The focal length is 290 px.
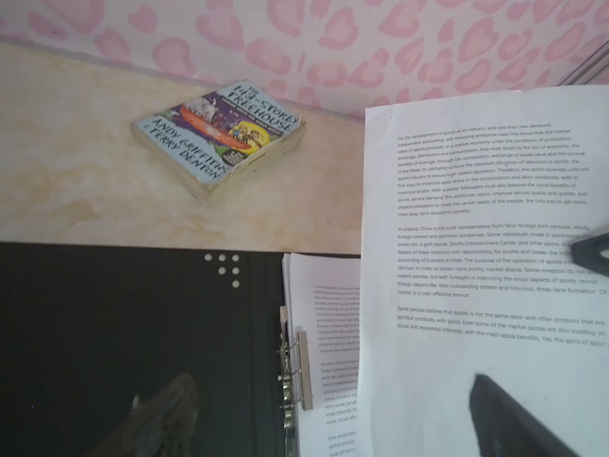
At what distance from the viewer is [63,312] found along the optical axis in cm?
27.5

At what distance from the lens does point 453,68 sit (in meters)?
0.543

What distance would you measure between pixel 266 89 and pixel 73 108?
27.6cm

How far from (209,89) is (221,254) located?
0.874ft

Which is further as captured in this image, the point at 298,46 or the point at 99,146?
the point at 298,46

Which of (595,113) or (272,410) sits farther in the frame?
(272,410)

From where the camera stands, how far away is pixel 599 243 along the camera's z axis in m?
0.183

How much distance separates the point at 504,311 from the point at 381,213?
0.115 metres

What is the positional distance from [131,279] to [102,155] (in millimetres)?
151

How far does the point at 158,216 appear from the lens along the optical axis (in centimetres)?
34.4

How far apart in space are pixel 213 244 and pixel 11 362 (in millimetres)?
179

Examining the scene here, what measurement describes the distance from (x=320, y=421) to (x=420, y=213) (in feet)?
0.720

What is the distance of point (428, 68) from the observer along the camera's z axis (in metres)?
0.534

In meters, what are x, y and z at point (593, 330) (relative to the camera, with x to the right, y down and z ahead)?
(0.197, 0.065, 0.178)

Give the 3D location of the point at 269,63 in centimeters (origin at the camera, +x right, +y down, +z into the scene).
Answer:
(-5.7, -25.6, 48.7)

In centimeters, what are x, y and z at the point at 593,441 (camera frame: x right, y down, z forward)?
(18.3, 12.6, 16.6)

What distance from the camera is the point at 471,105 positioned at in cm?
24.2

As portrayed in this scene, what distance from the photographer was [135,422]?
0.250 ft

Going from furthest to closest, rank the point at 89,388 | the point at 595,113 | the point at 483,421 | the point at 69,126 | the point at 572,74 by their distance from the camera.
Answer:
1. the point at 572,74
2. the point at 69,126
3. the point at 89,388
4. the point at 595,113
5. the point at 483,421

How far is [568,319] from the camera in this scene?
18.4cm

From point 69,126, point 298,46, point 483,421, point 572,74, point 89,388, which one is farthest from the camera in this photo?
point 572,74

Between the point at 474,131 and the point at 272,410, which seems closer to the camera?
the point at 474,131

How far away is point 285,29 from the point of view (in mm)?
447
